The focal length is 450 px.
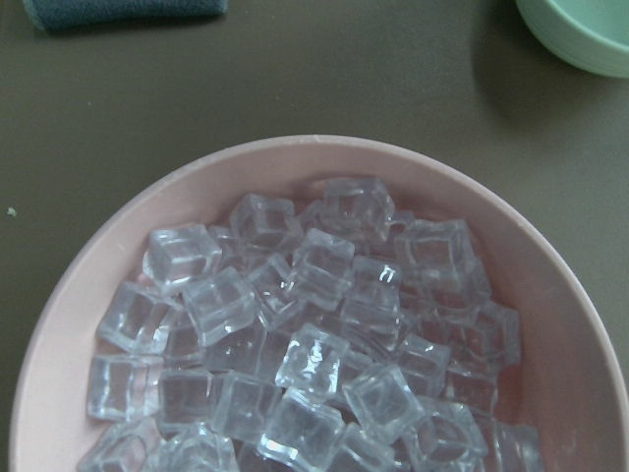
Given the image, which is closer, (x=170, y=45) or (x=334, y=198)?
(x=334, y=198)

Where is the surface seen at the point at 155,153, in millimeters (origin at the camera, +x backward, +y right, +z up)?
(-270, -95, 48)

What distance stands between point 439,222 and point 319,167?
5.2 centimetres

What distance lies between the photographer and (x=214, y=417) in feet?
0.61

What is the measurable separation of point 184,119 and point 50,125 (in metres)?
0.08

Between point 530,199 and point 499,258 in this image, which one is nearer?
point 499,258

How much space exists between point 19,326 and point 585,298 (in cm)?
28.3

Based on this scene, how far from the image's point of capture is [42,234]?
26.8cm

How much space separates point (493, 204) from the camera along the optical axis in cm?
15.3

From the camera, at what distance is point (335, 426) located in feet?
0.59

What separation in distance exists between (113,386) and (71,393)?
0.049ft

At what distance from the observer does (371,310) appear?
0.19 m

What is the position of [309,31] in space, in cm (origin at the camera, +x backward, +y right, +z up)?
(-27.5, -0.4, 12.3)

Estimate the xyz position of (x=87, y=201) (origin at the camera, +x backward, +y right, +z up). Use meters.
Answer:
(-0.269, -0.135, 0.020)

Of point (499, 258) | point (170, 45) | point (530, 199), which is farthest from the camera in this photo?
point (170, 45)

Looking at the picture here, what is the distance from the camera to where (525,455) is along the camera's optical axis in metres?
0.18

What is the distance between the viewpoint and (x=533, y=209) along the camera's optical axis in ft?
0.81

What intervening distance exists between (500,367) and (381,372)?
0.05 m

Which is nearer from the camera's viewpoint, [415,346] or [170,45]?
[415,346]

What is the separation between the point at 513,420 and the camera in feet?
0.62

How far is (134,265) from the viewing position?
7.04 inches

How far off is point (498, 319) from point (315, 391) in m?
0.08

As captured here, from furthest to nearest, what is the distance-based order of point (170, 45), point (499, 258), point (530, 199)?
1. point (170, 45)
2. point (530, 199)
3. point (499, 258)
